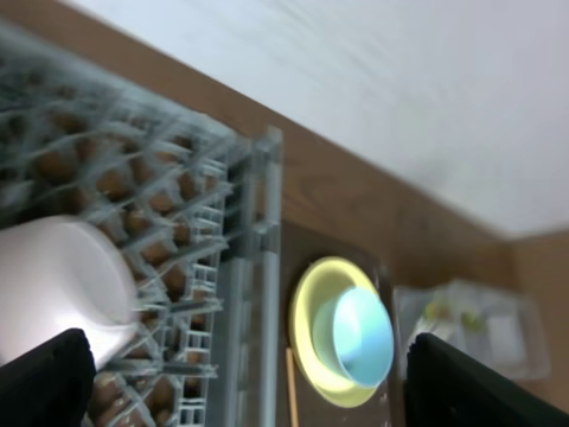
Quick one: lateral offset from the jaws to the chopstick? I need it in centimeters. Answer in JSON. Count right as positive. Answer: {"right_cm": 4.8}
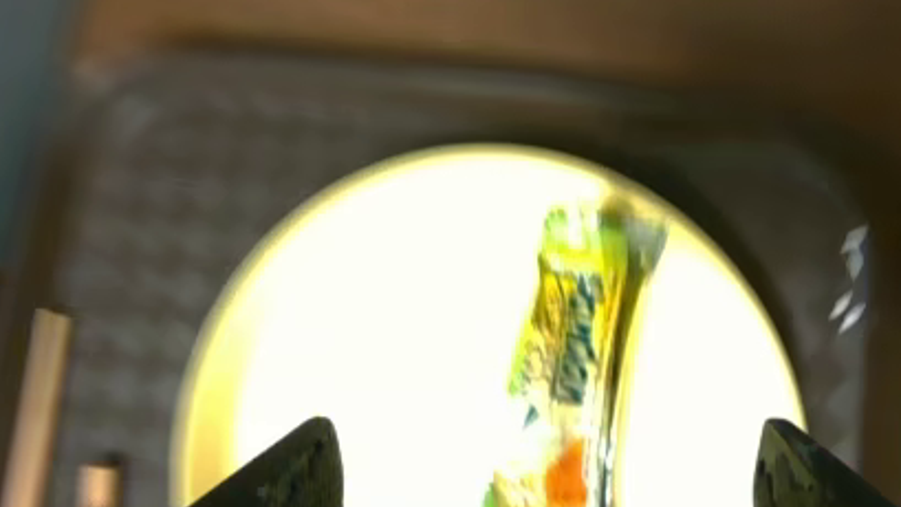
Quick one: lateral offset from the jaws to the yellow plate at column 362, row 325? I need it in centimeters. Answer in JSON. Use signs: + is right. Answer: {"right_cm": -5.8}
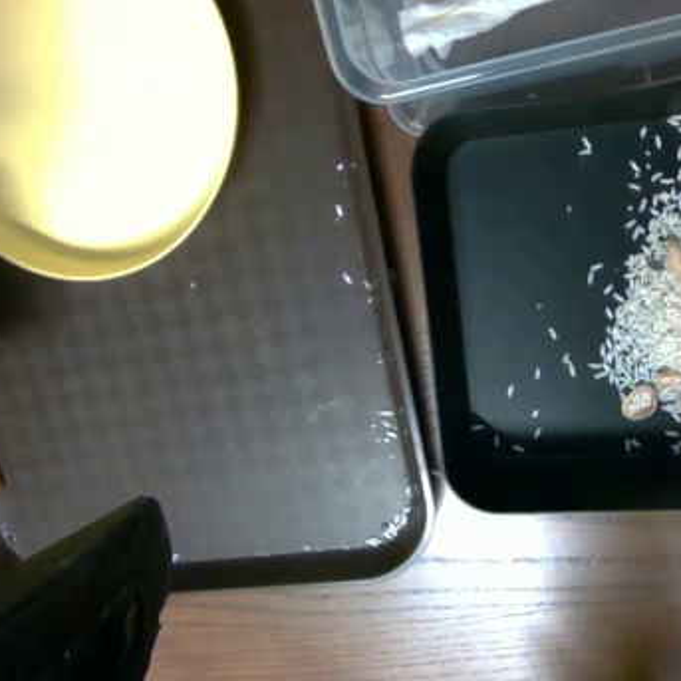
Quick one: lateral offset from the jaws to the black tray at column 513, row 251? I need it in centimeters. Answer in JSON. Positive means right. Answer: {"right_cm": 3.5}
